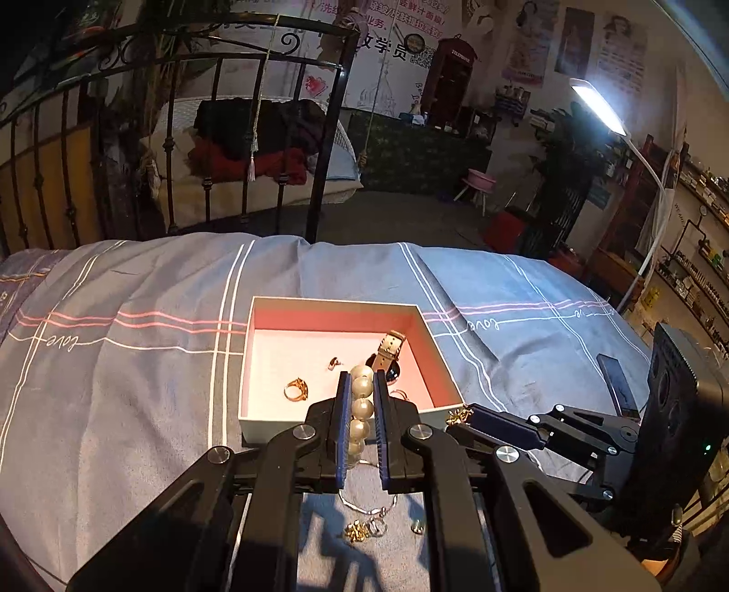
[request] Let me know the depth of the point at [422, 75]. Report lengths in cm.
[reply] 213.4
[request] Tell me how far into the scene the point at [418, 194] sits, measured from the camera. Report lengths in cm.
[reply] 265.8
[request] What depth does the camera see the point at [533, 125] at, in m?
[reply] 2.105
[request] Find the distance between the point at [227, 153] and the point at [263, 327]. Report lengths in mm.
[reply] 1168
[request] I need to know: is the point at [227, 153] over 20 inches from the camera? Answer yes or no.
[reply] Yes.
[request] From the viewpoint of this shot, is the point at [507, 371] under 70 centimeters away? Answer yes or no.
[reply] Yes.
